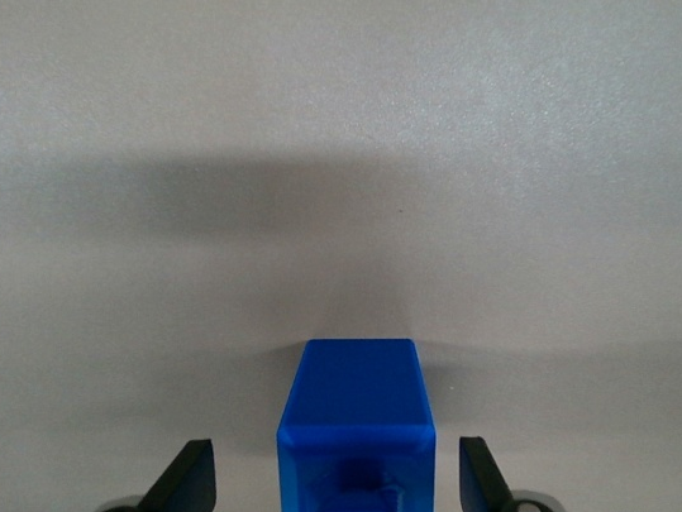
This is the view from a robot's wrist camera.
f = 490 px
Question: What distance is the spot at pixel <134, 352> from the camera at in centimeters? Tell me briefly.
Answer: Around 21.2 cm.

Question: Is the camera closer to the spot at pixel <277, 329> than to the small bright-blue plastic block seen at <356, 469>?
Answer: nope

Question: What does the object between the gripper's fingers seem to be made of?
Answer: It seems to be made of smooth, hard plastic.

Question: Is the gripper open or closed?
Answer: The gripper is open, with its two dark fingers held apart.

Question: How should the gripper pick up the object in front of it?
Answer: Keep the fingers on either side of it and close them gently and evenly on its flat sides before lifting.

